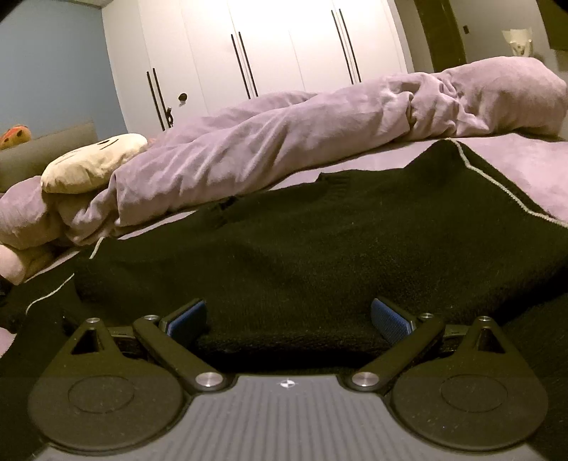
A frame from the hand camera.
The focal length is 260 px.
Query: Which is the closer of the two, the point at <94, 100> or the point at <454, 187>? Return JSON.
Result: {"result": "point at <454, 187>"}
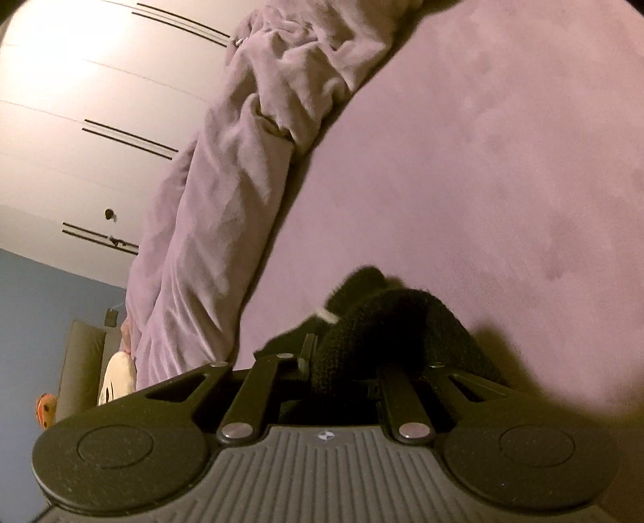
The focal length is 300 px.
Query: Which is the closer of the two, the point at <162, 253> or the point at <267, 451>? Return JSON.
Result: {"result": "point at <267, 451>"}
